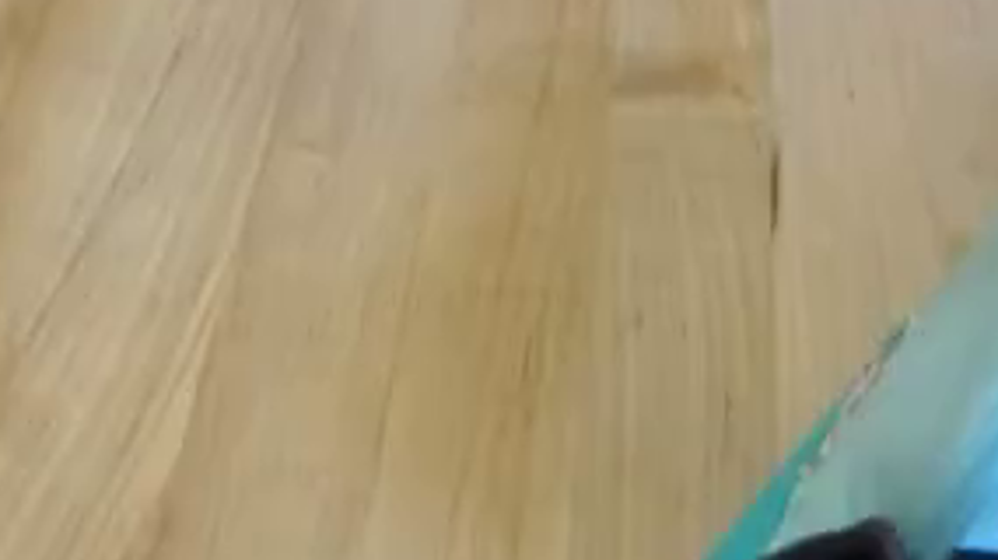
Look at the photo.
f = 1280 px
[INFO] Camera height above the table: 254 mm
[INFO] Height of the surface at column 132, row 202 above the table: 0 mm
